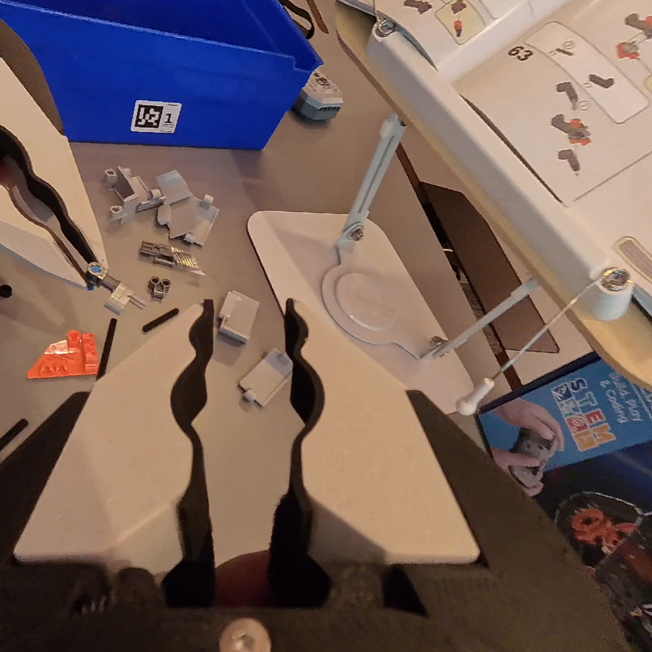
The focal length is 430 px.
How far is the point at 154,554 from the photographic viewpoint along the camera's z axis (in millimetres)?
62

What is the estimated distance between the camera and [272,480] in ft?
0.89

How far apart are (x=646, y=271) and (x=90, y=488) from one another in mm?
254

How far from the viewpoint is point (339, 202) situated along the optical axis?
48.9 centimetres

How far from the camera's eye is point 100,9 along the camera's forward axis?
1.424 feet

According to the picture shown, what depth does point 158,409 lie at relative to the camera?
3.24 inches

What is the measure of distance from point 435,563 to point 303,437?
0.03m

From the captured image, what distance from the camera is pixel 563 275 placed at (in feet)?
0.80

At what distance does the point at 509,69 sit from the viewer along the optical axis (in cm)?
26.1

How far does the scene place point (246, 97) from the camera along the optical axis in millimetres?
392

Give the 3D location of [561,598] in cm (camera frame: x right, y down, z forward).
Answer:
(3.0, 3.7, 6.3)

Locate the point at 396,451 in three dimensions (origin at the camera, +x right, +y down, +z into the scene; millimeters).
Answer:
(12, 23, 82)

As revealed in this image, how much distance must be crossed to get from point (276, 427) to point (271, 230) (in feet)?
0.62

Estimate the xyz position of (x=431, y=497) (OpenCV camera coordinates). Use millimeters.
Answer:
(16, 29, 74)

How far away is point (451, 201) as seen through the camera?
2.035 feet
